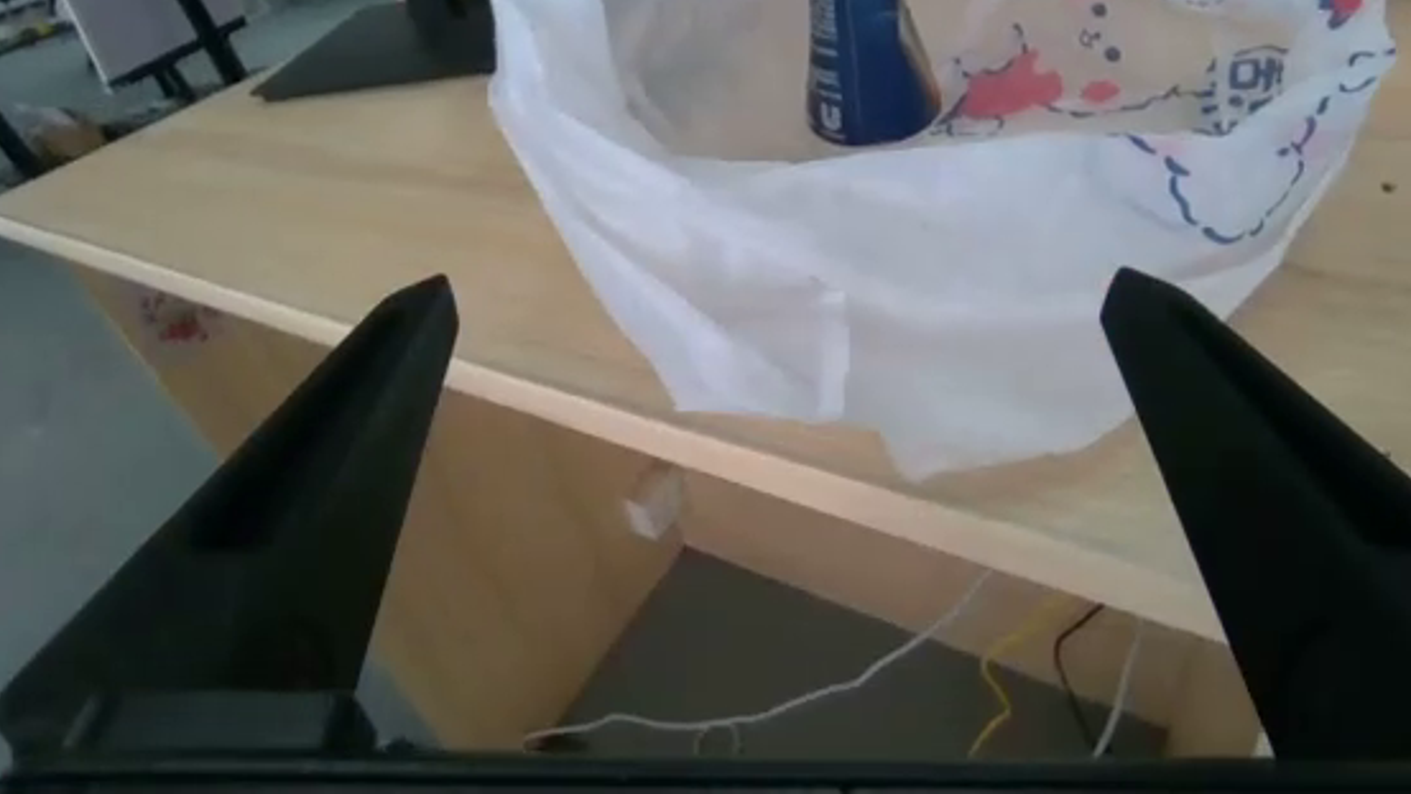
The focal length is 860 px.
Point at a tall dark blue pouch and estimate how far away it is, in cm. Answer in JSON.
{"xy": [861, 3], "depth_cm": 30.3}
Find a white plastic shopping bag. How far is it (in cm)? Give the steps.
Pixel: (935, 312)
Edges: (529, 177), (1335, 177)
Apparent span = 1335 - 529 = 806 px
Physical span ~ 23.3 cm
Distance = focal length * physical span / apparent span = 860 * 23.3 / 806 = 24.9 cm
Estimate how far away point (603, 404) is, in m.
0.293
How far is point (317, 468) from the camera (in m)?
0.085
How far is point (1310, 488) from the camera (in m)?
0.082
